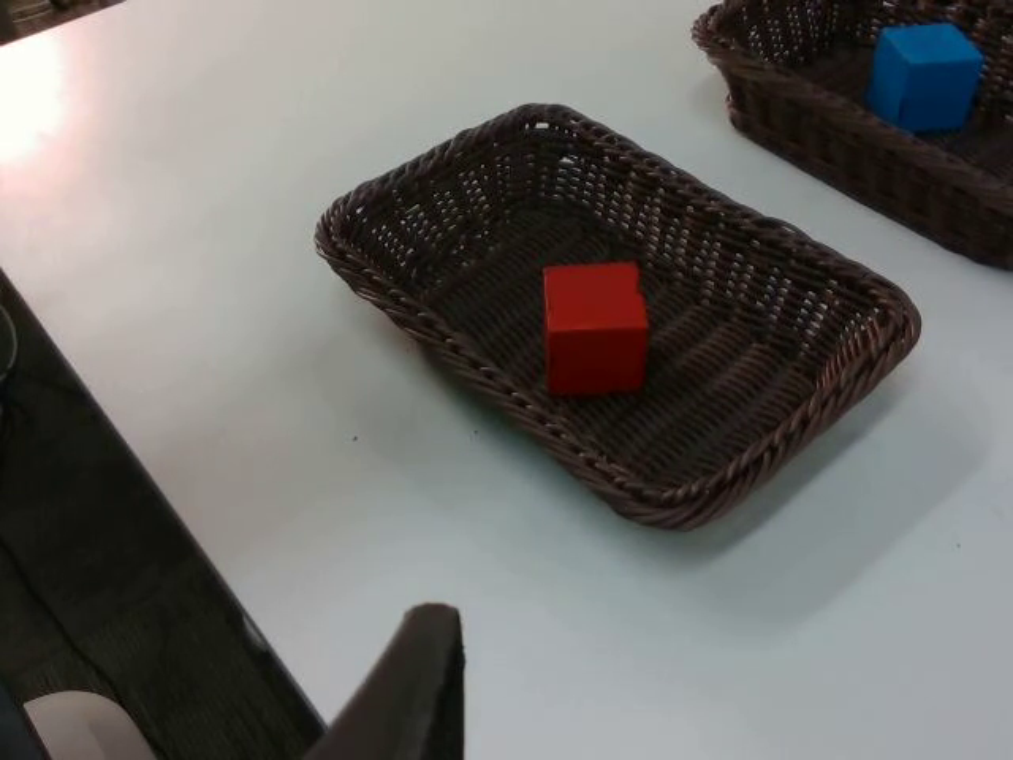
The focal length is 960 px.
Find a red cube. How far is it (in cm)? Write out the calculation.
Pixel: (594, 328)
Opposite edges: (591, 265), (600, 395)
Size in pixels = sqrt((600 - 591)^2 + (395 - 265)^2) = 130 px
Physical size: about 6.8 cm
Distance from the camera = focal length * physical size / size in pixels = 960 * 6.8 / 130 = 50.2 cm
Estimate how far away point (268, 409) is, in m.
0.532
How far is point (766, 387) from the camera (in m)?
0.507
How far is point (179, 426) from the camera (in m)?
0.527
